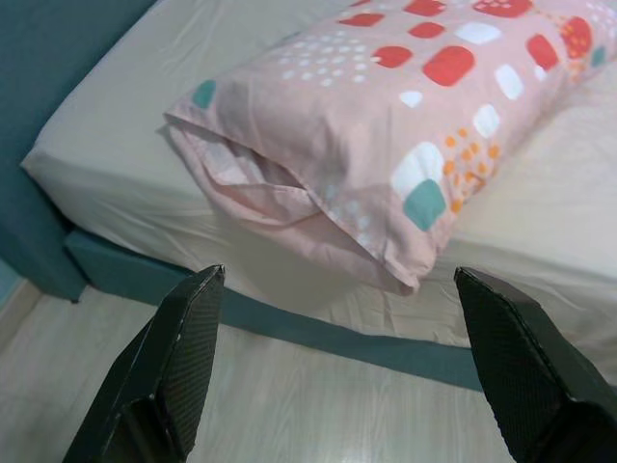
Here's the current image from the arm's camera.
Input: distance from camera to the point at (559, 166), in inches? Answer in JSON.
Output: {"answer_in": 22.9}
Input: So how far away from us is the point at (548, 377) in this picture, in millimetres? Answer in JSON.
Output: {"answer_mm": 70}
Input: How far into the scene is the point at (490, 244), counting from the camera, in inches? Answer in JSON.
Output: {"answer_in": 19.3}
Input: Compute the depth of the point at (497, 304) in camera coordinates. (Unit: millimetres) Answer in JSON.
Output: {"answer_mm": 87}
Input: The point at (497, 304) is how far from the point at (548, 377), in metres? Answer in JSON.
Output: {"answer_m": 0.020}
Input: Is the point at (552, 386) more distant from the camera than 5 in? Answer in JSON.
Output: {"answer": false}
